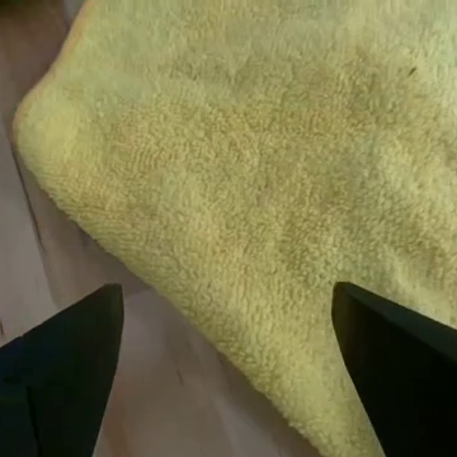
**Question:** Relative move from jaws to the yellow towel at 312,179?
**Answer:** The fingertips need to go 0.036 m right, 0.020 m up and 0.055 m forward.

